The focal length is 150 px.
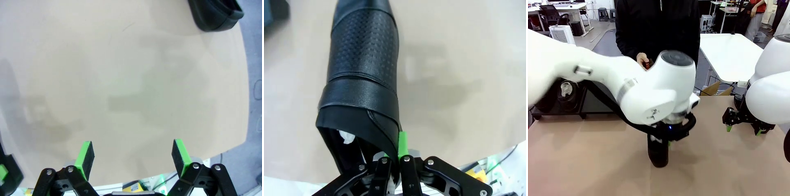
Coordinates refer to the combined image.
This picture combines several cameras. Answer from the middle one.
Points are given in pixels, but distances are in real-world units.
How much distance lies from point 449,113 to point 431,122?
0.04 m

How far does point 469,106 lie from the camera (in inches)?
10.28

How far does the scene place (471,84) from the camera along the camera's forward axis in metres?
0.25

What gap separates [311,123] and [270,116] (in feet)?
0.46

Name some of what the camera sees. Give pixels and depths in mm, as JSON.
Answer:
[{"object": "shoe", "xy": [364, 61], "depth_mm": 112}]

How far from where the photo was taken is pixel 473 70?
0.798ft

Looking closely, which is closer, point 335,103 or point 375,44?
point 335,103

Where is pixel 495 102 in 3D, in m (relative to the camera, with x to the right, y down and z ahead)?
(0.203, 0.005, 0.257)

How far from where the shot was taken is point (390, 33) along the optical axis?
0.434 feet

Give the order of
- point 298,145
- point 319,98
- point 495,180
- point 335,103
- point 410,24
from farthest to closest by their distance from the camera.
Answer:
1. point 495,180
2. point 298,145
3. point 319,98
4. point 410,24
5. point 335,103

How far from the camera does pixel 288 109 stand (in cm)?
27.5

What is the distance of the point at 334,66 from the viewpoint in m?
0.11

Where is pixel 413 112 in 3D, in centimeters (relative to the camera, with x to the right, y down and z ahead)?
(3.3, 2.2, 26.7)

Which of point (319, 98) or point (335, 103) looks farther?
point (319, 98)

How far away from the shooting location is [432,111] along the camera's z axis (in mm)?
266

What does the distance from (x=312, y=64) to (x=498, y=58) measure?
362 mm

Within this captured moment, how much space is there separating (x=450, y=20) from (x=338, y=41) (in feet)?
0.65

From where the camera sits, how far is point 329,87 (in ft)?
0.35
